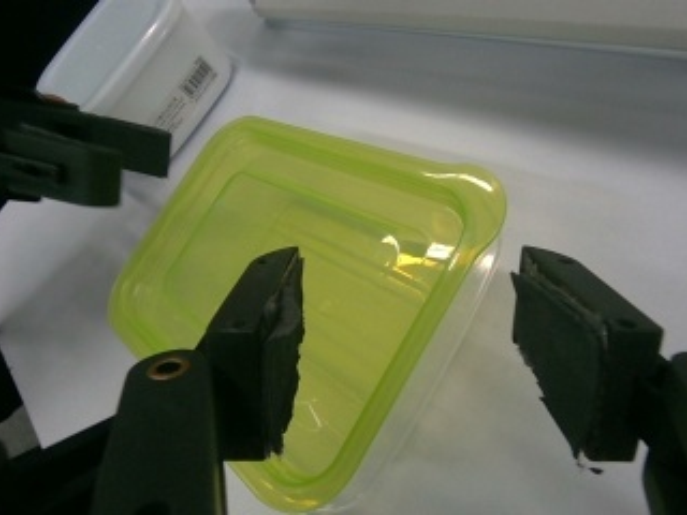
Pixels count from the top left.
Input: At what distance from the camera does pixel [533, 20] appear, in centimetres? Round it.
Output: 20 cm.
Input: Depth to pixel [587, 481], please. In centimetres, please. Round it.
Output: 13 cm.
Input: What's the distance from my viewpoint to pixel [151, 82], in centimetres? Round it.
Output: 30 cm.
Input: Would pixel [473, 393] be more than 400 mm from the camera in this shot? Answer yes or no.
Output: No.
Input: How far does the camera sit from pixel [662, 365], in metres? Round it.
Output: 0.07 m.
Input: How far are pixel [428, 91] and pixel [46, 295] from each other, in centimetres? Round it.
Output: 30 cm.
